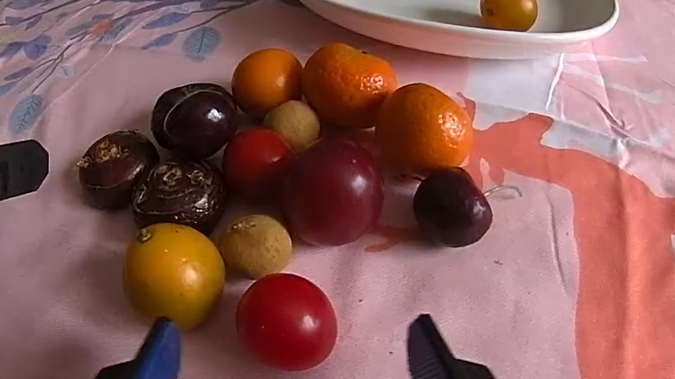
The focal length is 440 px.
### If the picture loses rows of pixels from its top, does the red tomato at <286, 321> outlast the small orange at <507, 4>?
yes

### To bring the camera into contact with one of the red tomato at <286, 321> or the small orange at <507, 4>, which needs less travel?
the red tomato

### Suppose the image is mirrored so that its top and bottom trade places. Is the yellow-orange fruit at <173, 274> then on the right or left side?
left

### If a scanner read this picture from top to bottom, which of the yellow-orange fruit at <173, 274> or the small orange at <507, 4> would get scanned first?
the small orange

### If a vertical line is drawn on the image halfway between the yellow-orange fruit at <173, 274> and the small orange at <507, 4>, is the yellow-orange fruit at <173, 274> to its left or right?
left

### In a depth map where nearer surfaces are rendered brighter, which of the small orange at <507, 4> or the yellow-orange fruit at <173, 274> would appear brighter?
the yellow-orange fruit

